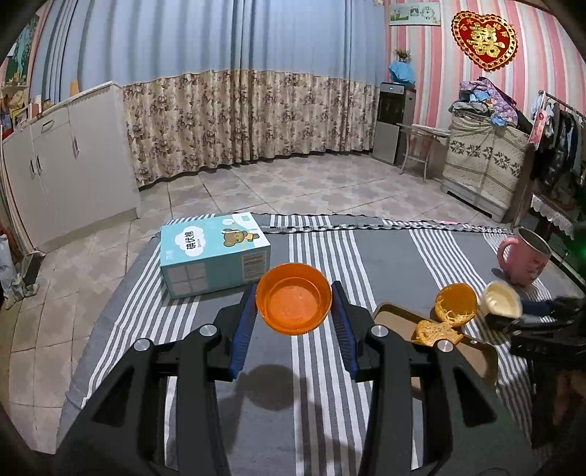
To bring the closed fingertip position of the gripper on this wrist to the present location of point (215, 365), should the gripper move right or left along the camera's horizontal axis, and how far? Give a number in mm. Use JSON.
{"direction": "left", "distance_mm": 25}

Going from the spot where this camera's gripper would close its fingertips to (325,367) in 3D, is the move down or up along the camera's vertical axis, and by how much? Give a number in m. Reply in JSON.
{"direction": "down", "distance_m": 0.070}

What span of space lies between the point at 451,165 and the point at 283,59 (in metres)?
1.911

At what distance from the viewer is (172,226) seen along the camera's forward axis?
0.218 m

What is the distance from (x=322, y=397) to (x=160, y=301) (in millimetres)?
171

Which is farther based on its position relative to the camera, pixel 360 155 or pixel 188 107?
pixel 360 155

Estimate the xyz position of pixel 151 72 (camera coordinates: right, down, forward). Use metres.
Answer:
(-1.153, -1.310, 1.217)

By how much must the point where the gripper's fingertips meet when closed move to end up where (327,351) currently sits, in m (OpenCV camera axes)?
(0.029, 0.061, 0.034)

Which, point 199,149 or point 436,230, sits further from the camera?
point 199,149

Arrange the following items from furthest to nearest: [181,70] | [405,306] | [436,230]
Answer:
1. [181,70]
2. [436,230]
3. [405,306]

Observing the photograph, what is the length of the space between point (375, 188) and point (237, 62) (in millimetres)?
1647

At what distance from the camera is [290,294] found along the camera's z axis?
0.368 ft

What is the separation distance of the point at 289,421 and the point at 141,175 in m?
2.056

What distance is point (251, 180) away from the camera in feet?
5.895

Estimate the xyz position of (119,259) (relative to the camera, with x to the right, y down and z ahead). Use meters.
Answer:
(-0.896, 0.138, 0.917)

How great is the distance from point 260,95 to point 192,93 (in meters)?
0.638

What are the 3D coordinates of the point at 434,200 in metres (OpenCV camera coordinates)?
(1.217, -0.278, 1.658)

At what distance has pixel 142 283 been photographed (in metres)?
0.207

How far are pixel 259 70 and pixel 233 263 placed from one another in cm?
215.9

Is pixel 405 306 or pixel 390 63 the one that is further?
pixel 390 63

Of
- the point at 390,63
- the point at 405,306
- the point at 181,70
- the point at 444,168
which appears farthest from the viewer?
the point at 390,63

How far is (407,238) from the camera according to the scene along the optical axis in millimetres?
298

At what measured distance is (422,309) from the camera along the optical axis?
19.6 cm

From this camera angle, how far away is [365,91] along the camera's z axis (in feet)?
7.492

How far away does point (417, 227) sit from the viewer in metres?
0.320

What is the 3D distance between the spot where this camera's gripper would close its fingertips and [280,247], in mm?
151

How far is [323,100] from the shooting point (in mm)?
2183
